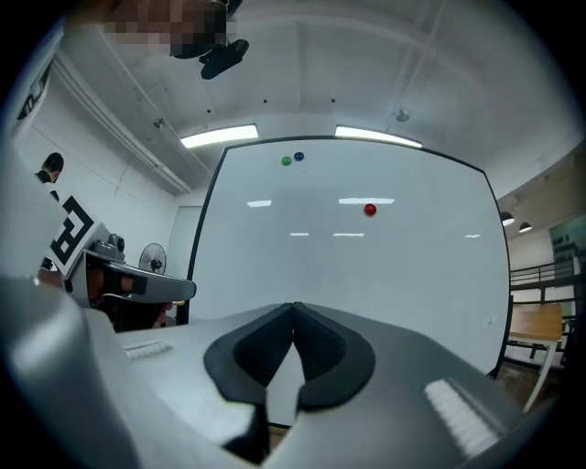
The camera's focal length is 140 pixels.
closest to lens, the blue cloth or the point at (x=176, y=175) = Blue cloth not found
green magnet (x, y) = (x=286, y=161)
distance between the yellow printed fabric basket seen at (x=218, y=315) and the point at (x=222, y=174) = Not in the image
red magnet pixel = (x=370, y=210)
